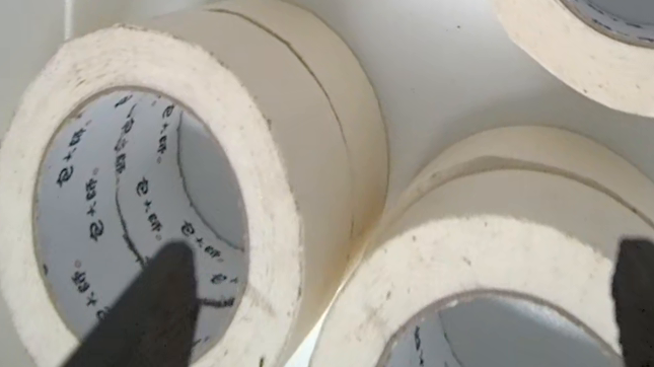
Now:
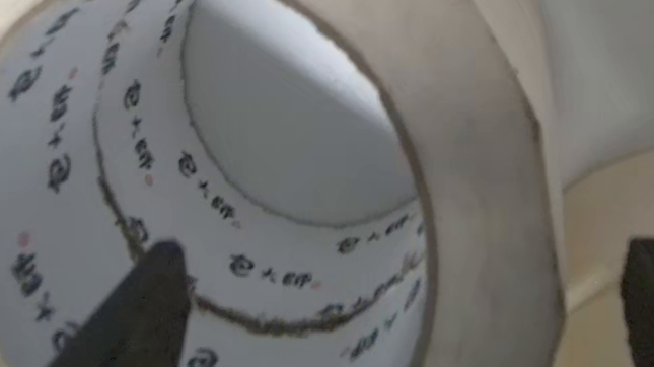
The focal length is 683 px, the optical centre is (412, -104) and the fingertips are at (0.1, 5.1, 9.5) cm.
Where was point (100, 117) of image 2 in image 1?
[120, 199]
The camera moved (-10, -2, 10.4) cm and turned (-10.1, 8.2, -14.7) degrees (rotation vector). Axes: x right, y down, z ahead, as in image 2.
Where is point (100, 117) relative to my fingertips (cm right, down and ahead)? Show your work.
Same point in image 1: (120, 199)
Lens distortion: small
Without the rotation = (120, 199) rotated by (10.1, -8.2, 14.7) degrees = (-40, -13)
Disparity in x = -40 - 100 = -140 px
Pixels from centre = -40 - 412 = -452 px
Depth = (focal length * move right - pixels from centre * move ahead) / disparity = (683 * (-10) - (-452) * 10.4) / (-140) = (-6830 - (-4700.8)) / (-140) = -2129.2 / (-140) = 15.2 cm
Right of the camera ≈ -6.9 cm
Down from the camera ≈ 4.6 cm
Offset = (right, down, depth) - fingertips = (-6.9, 4.6, 15.2) - (0.1, 5.1, 9.5) = (-7.0, -0.5, 5.7) cm
Between the fingers? no
